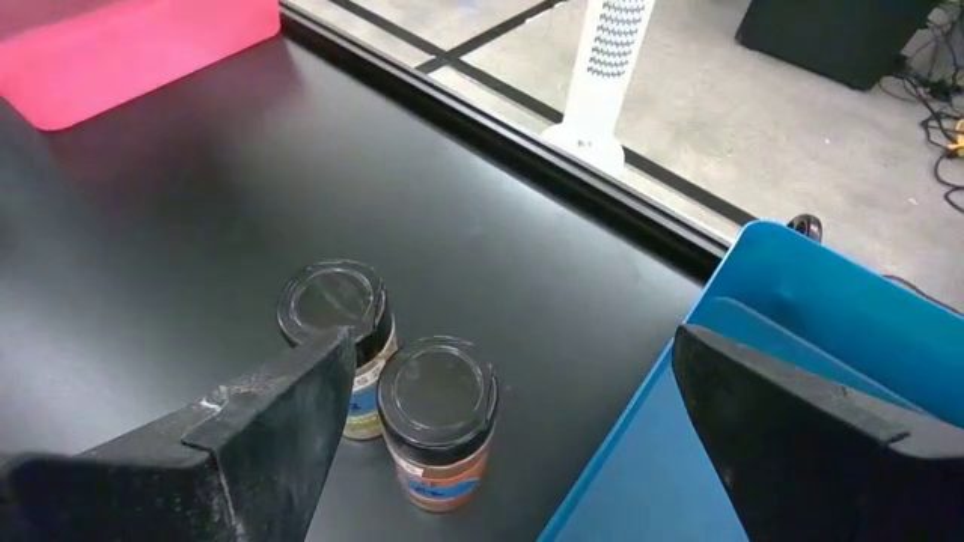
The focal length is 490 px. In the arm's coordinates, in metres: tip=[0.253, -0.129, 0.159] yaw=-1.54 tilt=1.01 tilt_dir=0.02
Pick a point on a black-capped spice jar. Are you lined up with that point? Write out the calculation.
Black-capped spice jar: pixel (440, 384)
Spot straight below the gripper: (490, 513)
Offset right in the picture ≈ -0.022 m
Offset up in the picture ≈ 0.022 m
Picture right, in the arm's axes = (cos(yaw), sin(yaw)) = (cos(-1.54), sin(-1.54)) = (0.031, -1.000)
Picture up, in the arm's axes = (-sin(yaw), cos(yaw)) = (1.000, 0.031)
Move = offset right × picture right + offset up × picture up = -0.022 × (0.031, -1.000) + 0.022 × (1.000, 0.031) = (0.021, 0.023) m
New position = tip + move = (0.253, -0.129) + (0.021, 0.023) = (0.274, -0.106) m
Length of the move = √(0.021² + 0.023²) = 0.031 m
Lined up (within 0.02 m)? 0.031 ≥ 0.02, so no
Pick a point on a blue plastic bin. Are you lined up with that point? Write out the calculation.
Blue plastic bin: pixel (791, 300)
Spot straight below the gripper: (490, 513)
Offset right in the picture ≈ 0.189 m
Offset up in the picture ≈ 0.118 m
Picture right, in the arm's axes = (cos(yaw), sin(yaw)) = (cos(-1.54), sin(-1.54)) = (0.031, -1.000)
Picture up, in the arm's axes = (-sin(yaw), cos(yaw)) = (1.000, 0.031)
Move = offset right × picture right + offset up × picture up = 0.189 × (0.031, -1.000) + 0.118 × (1.000, 0.031) = (0.124, -0.185) m
New position = tip + move = (0.253, -0.129) + (0.124, -0.185) = (0.377, -0.314) m
Length of the move = √(0.124² + (-0.185)²) = 0.223 m
Lined up (within 0.02 m)? 0.223 ≥ 0.02, so no
